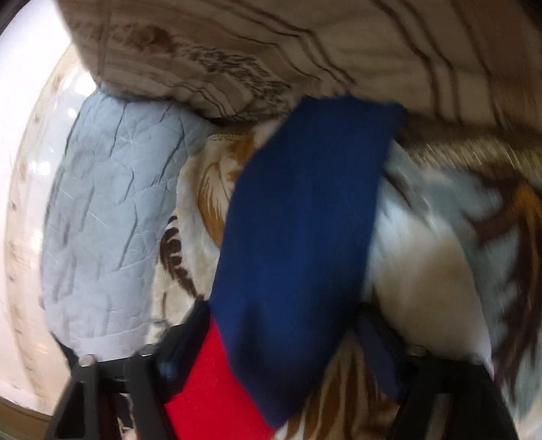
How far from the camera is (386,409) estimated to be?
0.07 m

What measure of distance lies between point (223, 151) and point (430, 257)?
0.20 meters

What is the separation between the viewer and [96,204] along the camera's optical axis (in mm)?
287

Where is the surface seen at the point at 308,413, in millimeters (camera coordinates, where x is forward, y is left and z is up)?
(104, -22, -117)

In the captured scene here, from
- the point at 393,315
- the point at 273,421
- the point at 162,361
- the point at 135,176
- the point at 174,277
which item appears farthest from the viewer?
the point at 135,176

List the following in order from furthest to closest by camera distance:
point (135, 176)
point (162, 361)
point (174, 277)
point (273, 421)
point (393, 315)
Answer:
point (135, 176) > point (174, 277) > point (273, 421) > point (393, 315) > point (162, 361)

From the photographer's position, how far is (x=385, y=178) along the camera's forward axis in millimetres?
104

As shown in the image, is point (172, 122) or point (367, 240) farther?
point (172, 122)

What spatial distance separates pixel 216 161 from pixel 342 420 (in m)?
0.23

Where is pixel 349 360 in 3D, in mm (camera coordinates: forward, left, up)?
(102, -42, -74)

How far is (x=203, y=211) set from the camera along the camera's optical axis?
8.25 inches

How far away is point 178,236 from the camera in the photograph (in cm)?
24.2

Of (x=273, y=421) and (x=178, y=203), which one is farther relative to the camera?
(x=178, y=203)

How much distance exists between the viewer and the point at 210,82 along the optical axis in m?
0.22

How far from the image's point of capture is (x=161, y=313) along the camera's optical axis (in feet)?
0.82

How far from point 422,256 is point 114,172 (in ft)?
1.22

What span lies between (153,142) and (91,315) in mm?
302

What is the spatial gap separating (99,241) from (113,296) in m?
0.09

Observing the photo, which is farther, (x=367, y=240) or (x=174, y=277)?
(x=174, y=277)

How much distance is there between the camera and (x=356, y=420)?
0.08 metres

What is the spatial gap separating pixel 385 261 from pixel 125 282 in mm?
322

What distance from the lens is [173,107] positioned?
0.28 meters

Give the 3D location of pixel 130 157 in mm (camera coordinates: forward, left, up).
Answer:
(283, 202, 94)
